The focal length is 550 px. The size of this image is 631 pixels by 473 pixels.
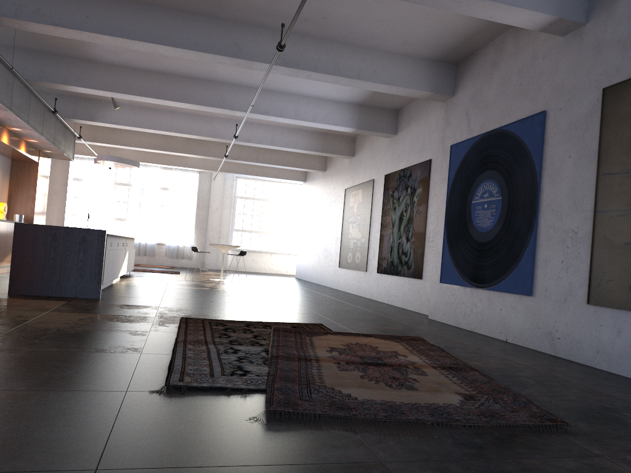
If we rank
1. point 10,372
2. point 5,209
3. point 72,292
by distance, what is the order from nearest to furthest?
point 10,372, point 72,292, point 5,209

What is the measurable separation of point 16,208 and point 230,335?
9513 millimetres

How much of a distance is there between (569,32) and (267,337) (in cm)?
455

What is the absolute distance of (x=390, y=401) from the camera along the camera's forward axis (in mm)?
3157

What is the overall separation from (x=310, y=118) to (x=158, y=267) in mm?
10454

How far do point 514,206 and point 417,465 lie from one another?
194 inches

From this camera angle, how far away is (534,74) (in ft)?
21.2

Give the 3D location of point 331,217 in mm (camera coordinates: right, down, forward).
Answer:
(-200, -902, 15700)

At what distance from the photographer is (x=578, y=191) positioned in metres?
5.56

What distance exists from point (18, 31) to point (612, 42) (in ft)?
27.8

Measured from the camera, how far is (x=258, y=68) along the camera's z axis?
7877 millimetres

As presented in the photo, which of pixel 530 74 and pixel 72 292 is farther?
pixel 72 292

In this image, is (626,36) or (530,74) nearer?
(626,36)

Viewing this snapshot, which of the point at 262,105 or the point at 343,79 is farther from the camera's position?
the point at 262,105

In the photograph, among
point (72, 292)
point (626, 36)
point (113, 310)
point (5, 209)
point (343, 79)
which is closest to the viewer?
point (626, 36)

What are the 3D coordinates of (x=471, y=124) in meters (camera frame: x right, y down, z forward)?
(1.90, -1.79, 7.84)

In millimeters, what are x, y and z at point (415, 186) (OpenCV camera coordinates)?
(1415, -1142, 10127)

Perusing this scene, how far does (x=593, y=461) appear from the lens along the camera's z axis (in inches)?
98.2

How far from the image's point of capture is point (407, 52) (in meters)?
8.12

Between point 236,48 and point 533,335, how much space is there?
5362mm

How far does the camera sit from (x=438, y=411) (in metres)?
3.05

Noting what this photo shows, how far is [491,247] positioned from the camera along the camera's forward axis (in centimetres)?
703

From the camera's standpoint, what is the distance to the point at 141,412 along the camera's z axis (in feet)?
8.78
